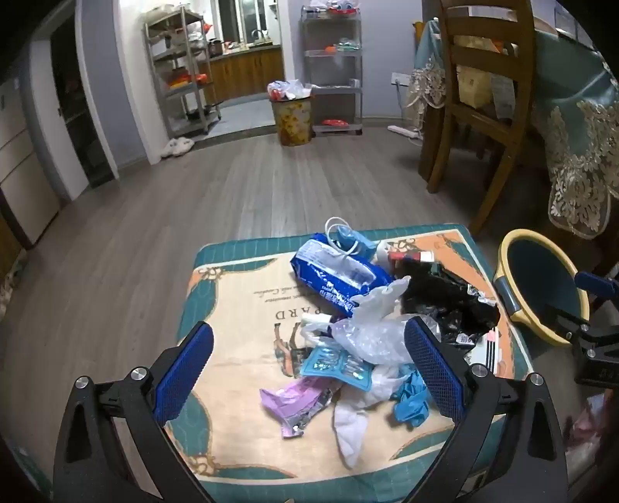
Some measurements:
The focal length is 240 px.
What's the distance from my viewpoint to the blue glove at (412, 398)?
A) 19.0 cm
B) 34.5 cm
Answer: A
State how much farther from the camera pixel (233, 78) is than pixel (456, 359).
A) 231.7 cm
B) 325.6 cm
Answer: A
Work out how far pixel (312, 153) is from the camera's viewpoint.
A) 171.5 cm
B) 120.0 cm
Answer: B
How far from the camera would you say pixel (262, 409) is?
A) 43.2 cm
B) 6.3 cm
C) 22.7 cm
D) 11.9 cm
Answer: C
How much extra depth does pixel (257, 111) have over pixel (156, 215)?
A) 121.1 cm
B) 60.0 cm
Answer: A
Looking at this photo, what's the depth of pixel (394, 276)?
A) 65.0 cm
B) 29.8 cm
Answer: B
